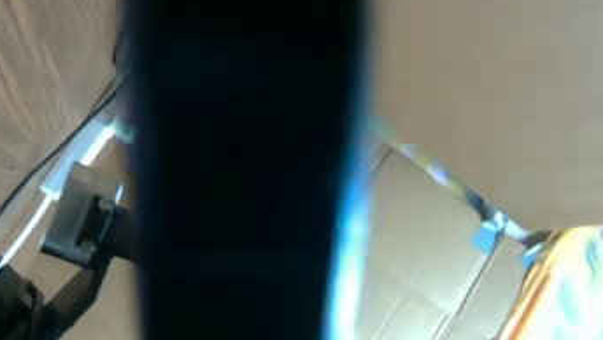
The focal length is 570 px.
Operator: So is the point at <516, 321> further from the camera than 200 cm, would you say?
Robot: no
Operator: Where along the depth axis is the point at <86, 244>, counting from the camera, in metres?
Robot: 0.219 m
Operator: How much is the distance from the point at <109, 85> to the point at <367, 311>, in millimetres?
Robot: 741 mm
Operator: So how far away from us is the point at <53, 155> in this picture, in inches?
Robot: 22.7 in
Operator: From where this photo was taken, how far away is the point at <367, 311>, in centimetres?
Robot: 115.5 cm
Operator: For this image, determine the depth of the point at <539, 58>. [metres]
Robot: 0.750 m
